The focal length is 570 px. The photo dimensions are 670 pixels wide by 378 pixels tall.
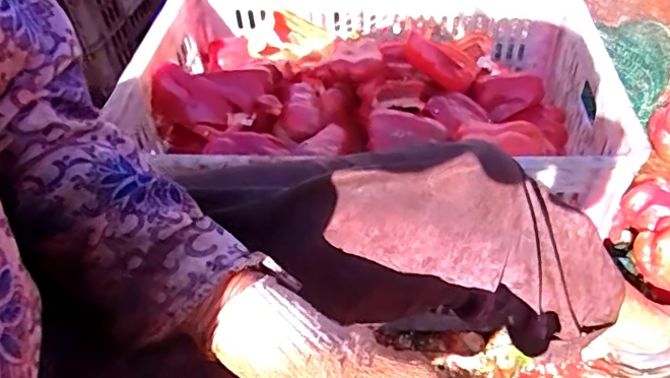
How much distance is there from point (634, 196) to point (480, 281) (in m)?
0.48

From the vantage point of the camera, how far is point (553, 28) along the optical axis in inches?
29.15

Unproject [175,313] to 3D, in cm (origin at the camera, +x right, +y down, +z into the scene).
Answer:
(-7.3, 5.8, 28.4)

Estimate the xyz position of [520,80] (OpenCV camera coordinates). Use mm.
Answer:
(238, -138, 701)

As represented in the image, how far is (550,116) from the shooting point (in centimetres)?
70.4

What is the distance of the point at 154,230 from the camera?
29.0 cm

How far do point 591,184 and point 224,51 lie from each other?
497mm

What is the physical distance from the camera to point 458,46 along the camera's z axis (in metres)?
0.76

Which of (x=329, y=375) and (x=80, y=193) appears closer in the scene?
(x=329, y=375)

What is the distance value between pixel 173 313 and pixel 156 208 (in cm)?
5.2

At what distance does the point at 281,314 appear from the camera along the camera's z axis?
276 millimetres

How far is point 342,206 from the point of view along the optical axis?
0.37 m

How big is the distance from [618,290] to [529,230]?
0.20 m

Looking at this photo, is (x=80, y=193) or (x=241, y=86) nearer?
(x=80, y=193)

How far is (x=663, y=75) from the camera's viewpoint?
3.124ft

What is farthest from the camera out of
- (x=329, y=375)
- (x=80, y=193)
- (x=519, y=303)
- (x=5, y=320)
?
(x=519, y=303)

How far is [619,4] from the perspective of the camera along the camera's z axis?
126.2 cm

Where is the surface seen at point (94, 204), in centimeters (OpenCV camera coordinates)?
(-11.0, 0.7, 28.8)

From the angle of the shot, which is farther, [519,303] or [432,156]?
[519,303]

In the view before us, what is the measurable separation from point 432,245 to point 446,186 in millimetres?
41

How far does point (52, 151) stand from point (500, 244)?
281 mm

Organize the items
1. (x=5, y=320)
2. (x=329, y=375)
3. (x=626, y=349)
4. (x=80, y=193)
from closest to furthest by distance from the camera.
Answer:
(x=5, y=320) < (x=329, y=375) < (x=80, y=193) < (x=626, y=349)

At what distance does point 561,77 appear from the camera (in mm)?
724
